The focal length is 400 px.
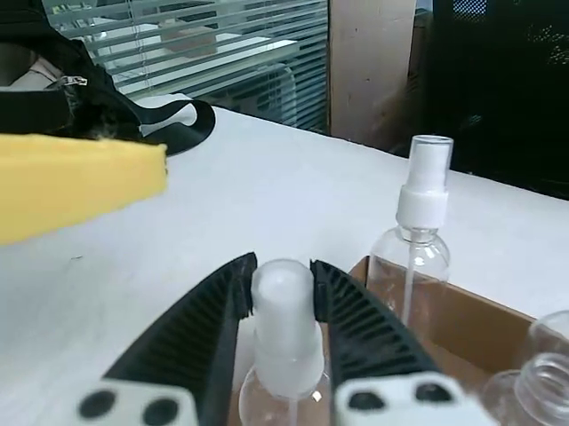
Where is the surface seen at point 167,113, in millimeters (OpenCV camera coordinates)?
(-158, -135, 568)

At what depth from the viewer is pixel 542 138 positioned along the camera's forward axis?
0.535m

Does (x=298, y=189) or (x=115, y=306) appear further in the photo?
(x=298, y=189)

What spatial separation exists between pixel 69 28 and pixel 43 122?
59.7 centimetres

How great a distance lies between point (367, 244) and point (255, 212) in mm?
121

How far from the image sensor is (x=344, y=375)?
0.280ft

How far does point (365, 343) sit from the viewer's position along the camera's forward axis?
94 mm

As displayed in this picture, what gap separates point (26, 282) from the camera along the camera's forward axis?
0.349m

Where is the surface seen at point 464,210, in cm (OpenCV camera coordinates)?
(18.3, 0.2, 40.2)

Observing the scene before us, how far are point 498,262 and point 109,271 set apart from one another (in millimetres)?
333

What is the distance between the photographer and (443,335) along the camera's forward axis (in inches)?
10.17

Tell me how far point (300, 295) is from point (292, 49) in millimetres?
1023

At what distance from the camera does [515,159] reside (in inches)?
22.39

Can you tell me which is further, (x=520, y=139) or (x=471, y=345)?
(x=520, y=139)

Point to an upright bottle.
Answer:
(266, 390)

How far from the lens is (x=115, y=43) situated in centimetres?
69.4

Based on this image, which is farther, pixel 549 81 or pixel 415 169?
pixel 549 81

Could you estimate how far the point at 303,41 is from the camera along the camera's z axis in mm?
1083
